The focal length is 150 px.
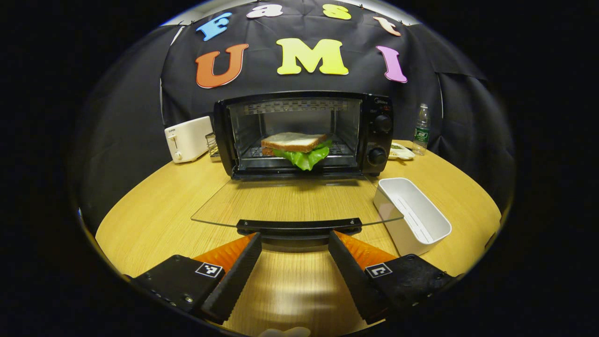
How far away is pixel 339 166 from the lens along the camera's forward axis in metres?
0.27

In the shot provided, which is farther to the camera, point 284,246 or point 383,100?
point 383,100

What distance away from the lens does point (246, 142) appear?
1.032 ft

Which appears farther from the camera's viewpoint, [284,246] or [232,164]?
[232,164]

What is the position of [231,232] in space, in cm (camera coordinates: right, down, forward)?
(-9.2, 9.5, 17.6)

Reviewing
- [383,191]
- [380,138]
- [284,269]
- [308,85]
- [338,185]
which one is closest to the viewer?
[284,269]

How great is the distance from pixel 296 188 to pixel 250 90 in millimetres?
546

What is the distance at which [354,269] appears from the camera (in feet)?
0.23

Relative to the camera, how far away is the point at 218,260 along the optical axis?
3.16 inches

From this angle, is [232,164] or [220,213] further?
[232,164]

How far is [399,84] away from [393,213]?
764 millimetres

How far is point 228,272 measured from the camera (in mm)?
67

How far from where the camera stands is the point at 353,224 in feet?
0.48

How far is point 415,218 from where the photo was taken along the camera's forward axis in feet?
0.52

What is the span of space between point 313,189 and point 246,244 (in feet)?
0.58

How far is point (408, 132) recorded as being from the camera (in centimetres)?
61.8

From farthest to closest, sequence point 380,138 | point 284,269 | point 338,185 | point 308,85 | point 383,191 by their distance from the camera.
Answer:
point 308,85 → point 338,185 → point 380,138 → point 383,191 → point 284,269

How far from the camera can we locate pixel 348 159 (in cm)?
27.6

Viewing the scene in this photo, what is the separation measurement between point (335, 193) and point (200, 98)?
29.42 inches

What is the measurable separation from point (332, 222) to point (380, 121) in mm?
194

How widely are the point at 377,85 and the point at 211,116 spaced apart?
2.613ft

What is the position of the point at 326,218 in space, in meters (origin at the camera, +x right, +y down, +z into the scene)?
(0.041, 0.074, 0.201)

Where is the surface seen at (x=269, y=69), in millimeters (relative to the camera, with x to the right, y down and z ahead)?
(-126, -509, 496)
